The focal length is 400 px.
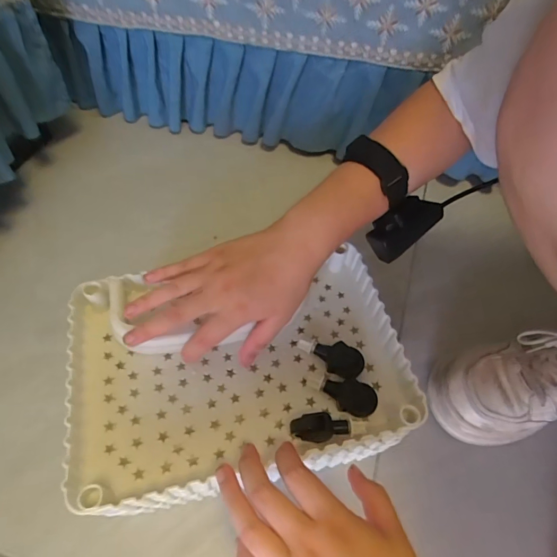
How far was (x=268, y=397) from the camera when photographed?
360 millimetres

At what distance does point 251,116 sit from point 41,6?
34.0cm

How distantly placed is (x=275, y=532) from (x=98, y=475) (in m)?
0.151

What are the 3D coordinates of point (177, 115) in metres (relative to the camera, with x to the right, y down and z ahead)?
(-0.178, -0.287, 0.703)

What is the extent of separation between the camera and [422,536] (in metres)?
0.393

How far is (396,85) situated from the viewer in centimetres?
56.4

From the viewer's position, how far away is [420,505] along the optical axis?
1.338 ft

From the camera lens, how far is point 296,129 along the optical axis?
663 millimetres

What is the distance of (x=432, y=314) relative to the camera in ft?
1.745

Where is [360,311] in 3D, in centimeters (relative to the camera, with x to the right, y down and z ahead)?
(8.5, 3.4, 41.5)

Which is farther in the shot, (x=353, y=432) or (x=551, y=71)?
(x=353, y=432)

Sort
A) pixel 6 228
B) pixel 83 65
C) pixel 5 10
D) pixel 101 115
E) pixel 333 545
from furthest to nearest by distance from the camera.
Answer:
pixel 101 115
pixel 83 65
pixel 6 228
pixel 5 10
pixel 333 545

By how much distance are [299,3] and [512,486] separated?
61.7 cm

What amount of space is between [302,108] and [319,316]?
381 millimetres

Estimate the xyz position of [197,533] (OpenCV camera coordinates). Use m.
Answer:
(-0.078, 0.244, 0.382)

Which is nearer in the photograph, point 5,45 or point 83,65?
point 5,45

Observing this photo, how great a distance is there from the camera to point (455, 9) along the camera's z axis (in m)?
0.473

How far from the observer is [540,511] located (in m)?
0.419

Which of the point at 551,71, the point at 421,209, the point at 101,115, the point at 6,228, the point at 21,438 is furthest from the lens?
the point at 101,115

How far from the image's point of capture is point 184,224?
1.972 ft

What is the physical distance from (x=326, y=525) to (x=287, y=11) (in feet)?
1.863

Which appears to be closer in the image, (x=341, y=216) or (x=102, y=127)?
(x=341, y=216)

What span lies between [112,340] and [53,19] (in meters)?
0.534
